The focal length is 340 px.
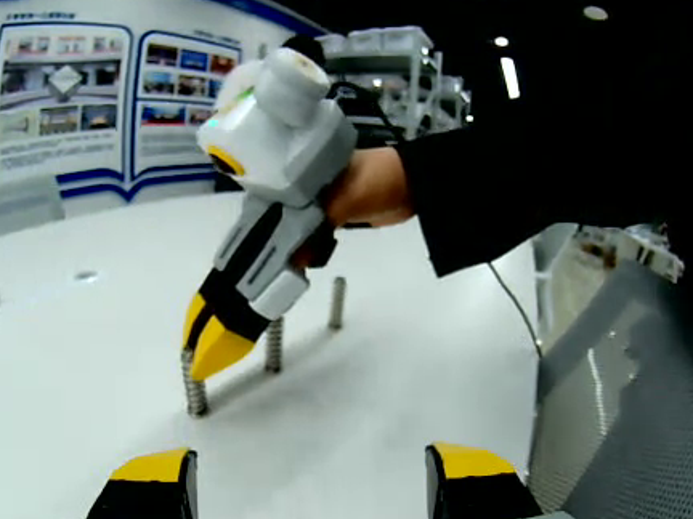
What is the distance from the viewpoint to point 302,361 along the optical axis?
0.30 metres

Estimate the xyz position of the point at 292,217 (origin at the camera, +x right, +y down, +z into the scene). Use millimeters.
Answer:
(-30, -24, 191)

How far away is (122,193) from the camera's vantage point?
6.167 ft

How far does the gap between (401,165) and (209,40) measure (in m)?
2.69

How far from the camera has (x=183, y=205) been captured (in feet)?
3.29

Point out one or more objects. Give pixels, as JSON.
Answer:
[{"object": "grey mesh chair", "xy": [679, 428]}]

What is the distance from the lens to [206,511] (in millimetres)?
139

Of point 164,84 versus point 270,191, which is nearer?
point 270,191

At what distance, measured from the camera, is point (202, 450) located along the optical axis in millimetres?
183

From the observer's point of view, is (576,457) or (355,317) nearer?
(576,457)

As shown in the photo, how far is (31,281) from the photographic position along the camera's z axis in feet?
1.20

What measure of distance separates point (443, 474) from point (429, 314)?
0.36m

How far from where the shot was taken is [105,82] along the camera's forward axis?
151.8 centimetres

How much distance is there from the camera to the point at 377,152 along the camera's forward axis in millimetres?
212

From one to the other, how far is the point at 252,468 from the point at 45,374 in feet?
0.71

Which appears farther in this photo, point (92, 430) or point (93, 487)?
point (92, 430)

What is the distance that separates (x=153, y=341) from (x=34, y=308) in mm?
209

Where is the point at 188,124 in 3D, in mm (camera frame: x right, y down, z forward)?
(-1125, -1031, 2179)
